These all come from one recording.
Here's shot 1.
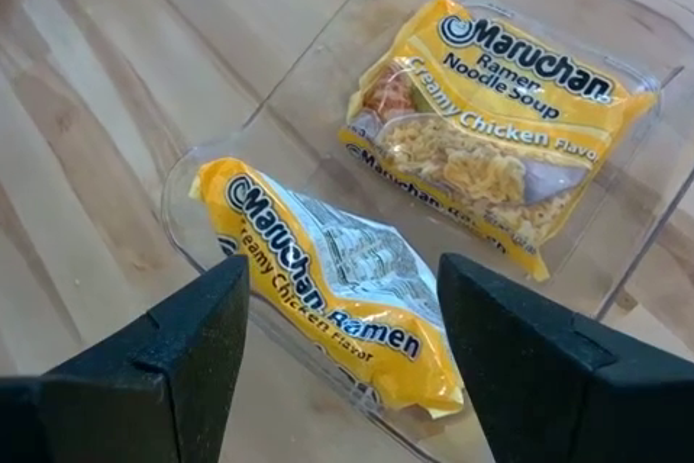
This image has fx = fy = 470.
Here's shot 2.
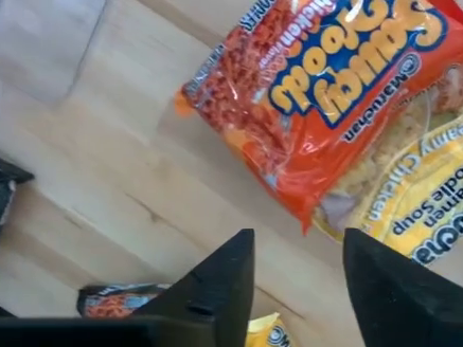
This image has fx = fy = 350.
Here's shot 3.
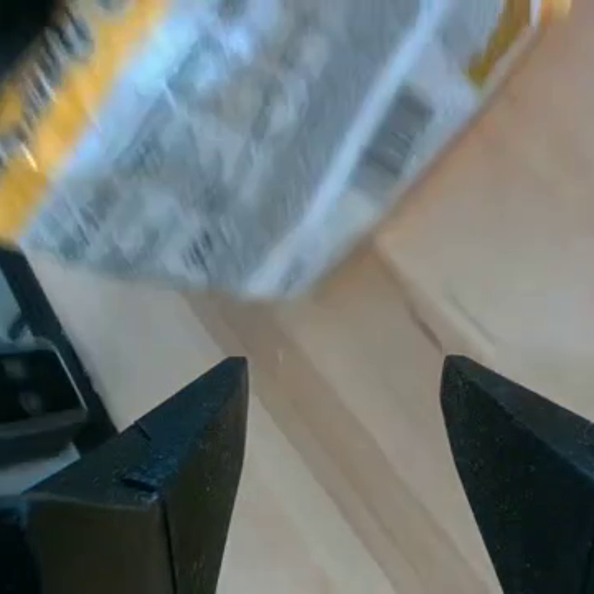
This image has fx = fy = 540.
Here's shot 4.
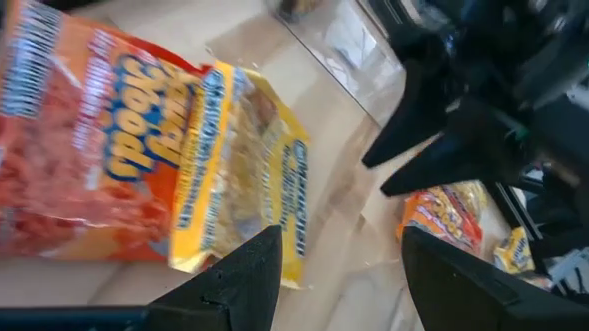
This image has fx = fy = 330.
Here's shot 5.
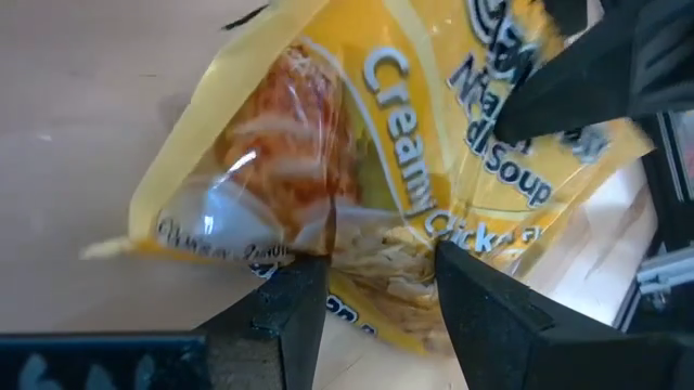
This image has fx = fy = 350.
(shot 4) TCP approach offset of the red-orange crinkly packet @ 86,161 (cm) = 4.9
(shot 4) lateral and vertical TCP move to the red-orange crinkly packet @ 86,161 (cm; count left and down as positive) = (+11.7, -1.3)
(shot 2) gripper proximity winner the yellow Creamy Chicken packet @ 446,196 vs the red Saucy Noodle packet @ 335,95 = red Saucy Noodle packet
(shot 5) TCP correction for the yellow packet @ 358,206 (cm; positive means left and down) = (+0.8, -2.0)
